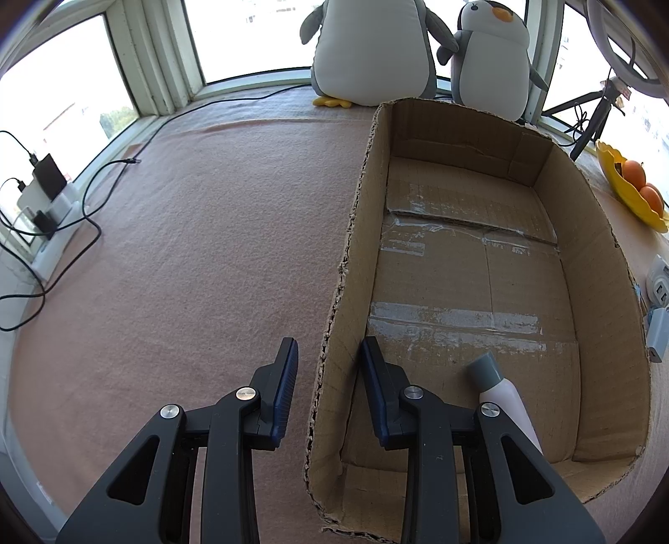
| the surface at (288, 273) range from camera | 162 mm |
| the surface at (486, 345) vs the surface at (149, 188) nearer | The surface at (486, 345) |
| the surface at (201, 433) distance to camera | 62 mm |
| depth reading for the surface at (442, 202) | 180 mm |
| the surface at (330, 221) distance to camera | 182 mm |
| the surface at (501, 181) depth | 196 mm |
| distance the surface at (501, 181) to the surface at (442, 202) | 87 mm |
